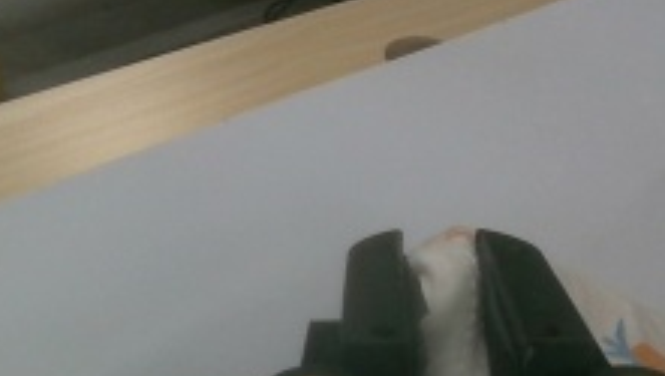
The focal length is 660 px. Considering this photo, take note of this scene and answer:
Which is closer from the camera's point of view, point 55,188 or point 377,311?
point 377,311

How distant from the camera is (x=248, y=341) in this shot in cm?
22.7

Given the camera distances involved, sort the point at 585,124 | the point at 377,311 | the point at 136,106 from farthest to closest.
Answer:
the point at 136,106
the point at 585,124
the point at 377,311

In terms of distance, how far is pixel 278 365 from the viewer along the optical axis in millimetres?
221

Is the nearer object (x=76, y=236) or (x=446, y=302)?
(x=446, y=302)

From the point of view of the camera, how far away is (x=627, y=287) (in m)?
0.253

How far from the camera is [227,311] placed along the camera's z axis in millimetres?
237

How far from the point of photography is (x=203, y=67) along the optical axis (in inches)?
15.57

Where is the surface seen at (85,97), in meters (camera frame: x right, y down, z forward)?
(-0.132, -0.048, 0.368)

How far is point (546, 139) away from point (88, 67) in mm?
1380

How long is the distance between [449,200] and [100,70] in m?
1.377

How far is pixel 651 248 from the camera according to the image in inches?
10.65

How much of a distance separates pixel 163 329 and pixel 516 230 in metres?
0.148

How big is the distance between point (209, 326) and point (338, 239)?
0.064 meters

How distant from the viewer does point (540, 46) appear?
39.4 cm

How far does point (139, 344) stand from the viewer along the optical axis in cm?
22.5

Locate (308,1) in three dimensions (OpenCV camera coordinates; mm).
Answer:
(-60, -497, 1815)

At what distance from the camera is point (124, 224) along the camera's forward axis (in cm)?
26.8

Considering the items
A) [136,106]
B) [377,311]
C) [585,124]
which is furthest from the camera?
[136,106]

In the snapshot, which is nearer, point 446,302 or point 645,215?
point 446,302

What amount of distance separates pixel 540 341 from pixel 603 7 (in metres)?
0.424

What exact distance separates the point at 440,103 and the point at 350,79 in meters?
0.050

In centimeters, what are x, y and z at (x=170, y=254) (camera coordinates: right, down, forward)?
(-6.2, 2.6, 25.7)
